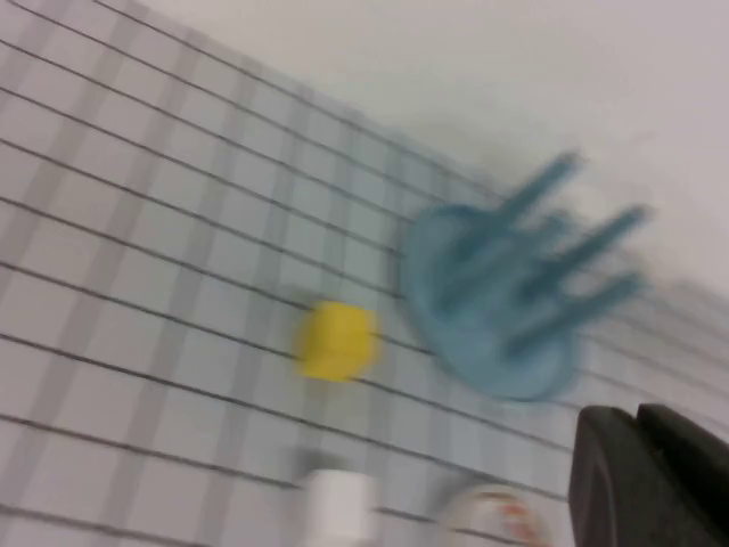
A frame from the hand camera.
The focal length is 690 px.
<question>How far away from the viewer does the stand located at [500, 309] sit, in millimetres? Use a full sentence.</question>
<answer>The stand located at [500, 309] lies at roughly 626 millimetres from the camera.</answer>
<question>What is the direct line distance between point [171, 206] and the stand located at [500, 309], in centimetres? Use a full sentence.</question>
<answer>A string stretched from point [171, 206] to the stand located at [500, 309] would measure 30.0 centimetres.</answer>
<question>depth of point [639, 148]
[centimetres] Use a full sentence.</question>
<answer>Point [639, 148] appears at a camera distance of 70.8 centimetres.</answer>
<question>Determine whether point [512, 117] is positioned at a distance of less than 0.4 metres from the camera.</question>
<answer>nope</answer>
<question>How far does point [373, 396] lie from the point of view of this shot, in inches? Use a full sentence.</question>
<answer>From where the picture was taken, point [373, 396] is about 19.9 inches away.</answer>
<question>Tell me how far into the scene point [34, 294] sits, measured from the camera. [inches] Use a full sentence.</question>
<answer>Along the camera's viewing axis, point [34, 294] is 16.2 inches out.</answer>
